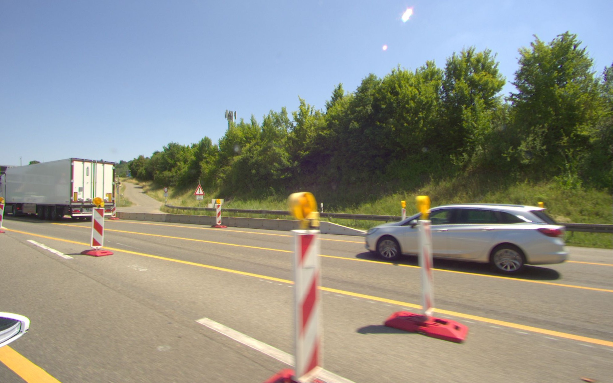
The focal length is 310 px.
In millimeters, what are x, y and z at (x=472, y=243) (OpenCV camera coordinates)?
(3741, 1003, 7057)

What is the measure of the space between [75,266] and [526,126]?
914 inches

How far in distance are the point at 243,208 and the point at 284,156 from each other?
6.69 meters

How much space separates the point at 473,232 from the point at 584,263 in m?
1.95

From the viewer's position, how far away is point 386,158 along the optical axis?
26.4 metres

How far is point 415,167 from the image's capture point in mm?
24187

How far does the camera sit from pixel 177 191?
221ft

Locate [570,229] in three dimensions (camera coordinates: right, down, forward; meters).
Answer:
(5.22, 0.62, 6.21)

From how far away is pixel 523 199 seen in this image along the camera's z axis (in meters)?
17.0

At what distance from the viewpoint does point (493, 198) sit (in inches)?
711

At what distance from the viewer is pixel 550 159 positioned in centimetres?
1885

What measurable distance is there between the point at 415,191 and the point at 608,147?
10.5 m

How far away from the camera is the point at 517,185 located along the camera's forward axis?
60.8ft

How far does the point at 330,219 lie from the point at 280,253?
1069 centimetres

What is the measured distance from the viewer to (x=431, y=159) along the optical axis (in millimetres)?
24158

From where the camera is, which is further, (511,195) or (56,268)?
(511,195)

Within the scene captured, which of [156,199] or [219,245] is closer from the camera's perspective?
[219,245]

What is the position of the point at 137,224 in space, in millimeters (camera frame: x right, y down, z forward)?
(-9991, 1566, 18497)

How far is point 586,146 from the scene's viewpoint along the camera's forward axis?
18566 mm

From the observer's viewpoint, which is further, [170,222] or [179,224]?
[170,222]

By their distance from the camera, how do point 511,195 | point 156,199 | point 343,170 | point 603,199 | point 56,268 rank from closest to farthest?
1. point 56,268
2. point 603,199
3. point 511,195
4. point 343,170
5. point 156,199

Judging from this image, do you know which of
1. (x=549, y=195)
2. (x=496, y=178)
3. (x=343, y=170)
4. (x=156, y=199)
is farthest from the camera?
(x=156, y=199)

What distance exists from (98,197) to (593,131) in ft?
99.8
